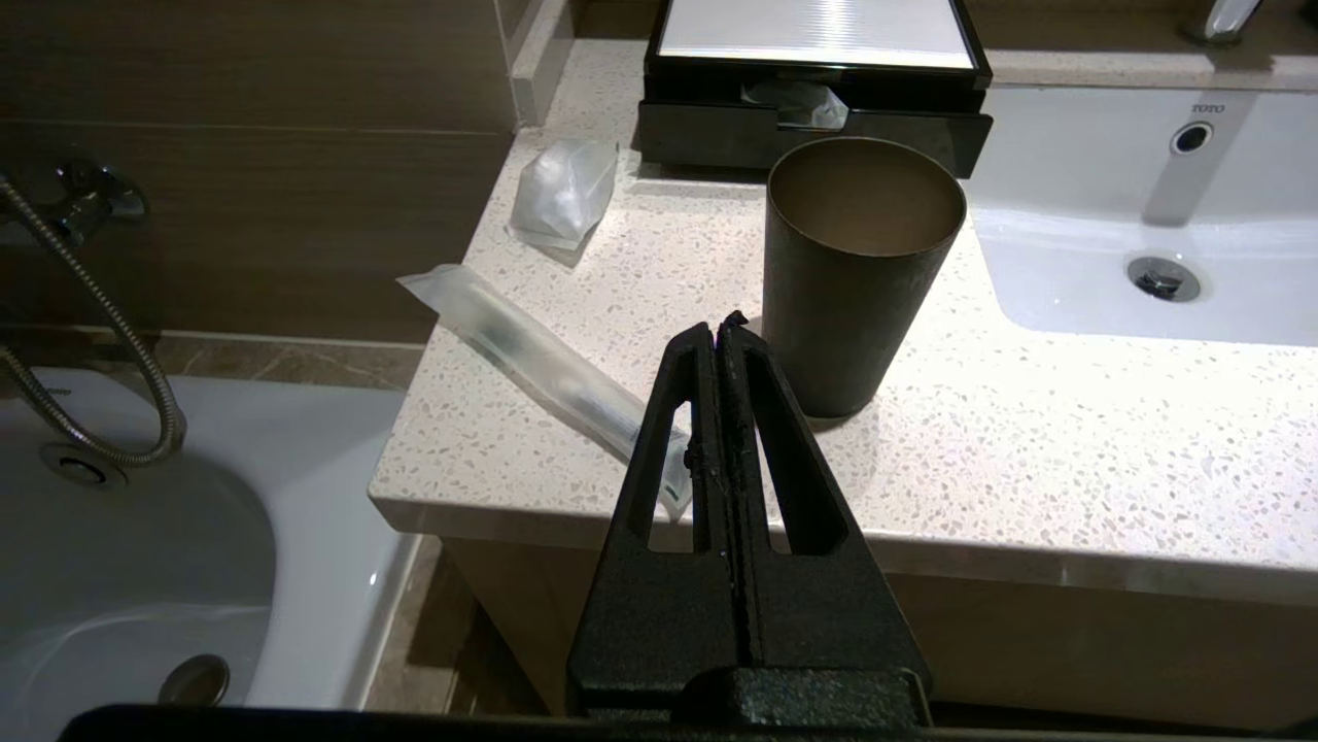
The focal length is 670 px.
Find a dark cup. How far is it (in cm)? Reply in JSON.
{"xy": [867, 202], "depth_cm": 29.4}
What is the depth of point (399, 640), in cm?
52.1
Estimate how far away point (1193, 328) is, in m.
0.554
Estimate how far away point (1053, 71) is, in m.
0.540
